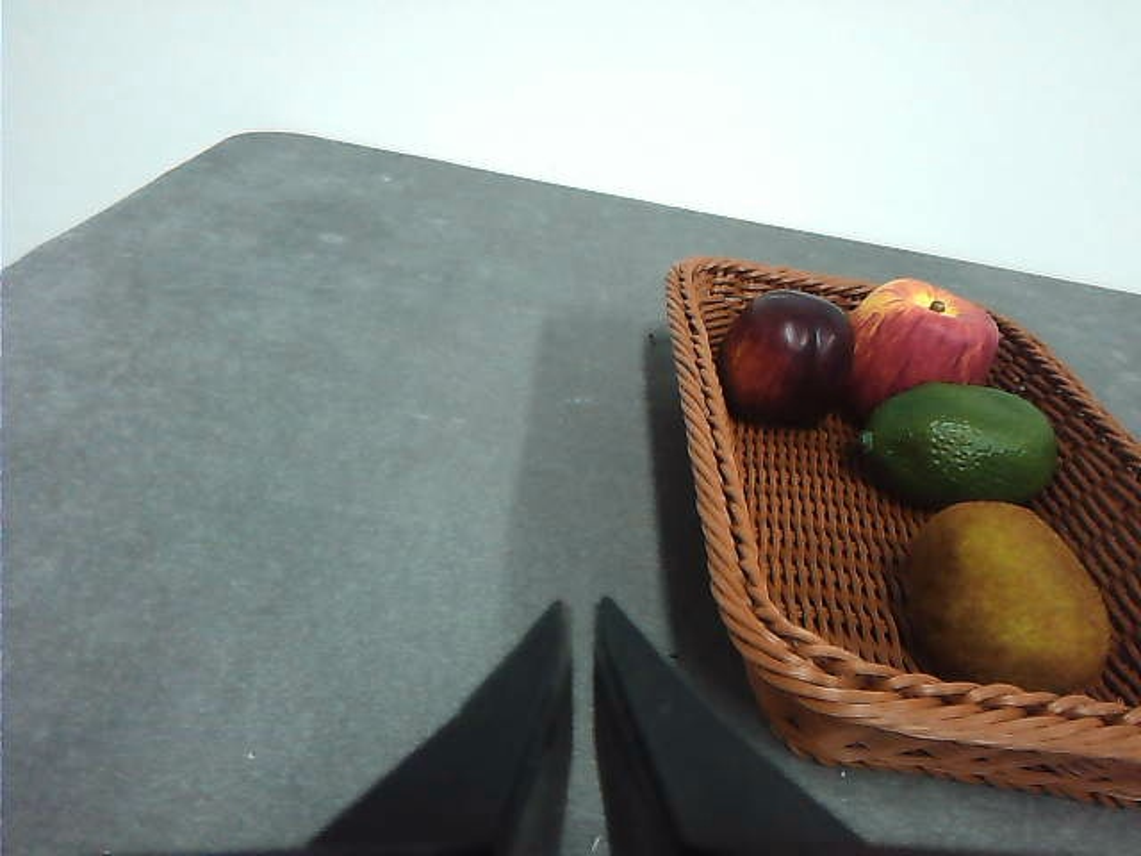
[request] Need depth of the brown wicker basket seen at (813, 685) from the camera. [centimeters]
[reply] Around 20.0 cm.
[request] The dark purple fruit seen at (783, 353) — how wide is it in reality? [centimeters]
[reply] 6.1 cm
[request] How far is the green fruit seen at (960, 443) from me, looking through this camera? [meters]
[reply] Looks like 0.333 m.
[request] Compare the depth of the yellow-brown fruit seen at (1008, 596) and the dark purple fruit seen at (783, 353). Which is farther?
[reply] The dark purple fruit, by depth.
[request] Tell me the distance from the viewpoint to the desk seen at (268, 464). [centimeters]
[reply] That's 31.5 cm.
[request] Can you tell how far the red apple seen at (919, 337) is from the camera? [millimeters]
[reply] 371 mm from the camera.
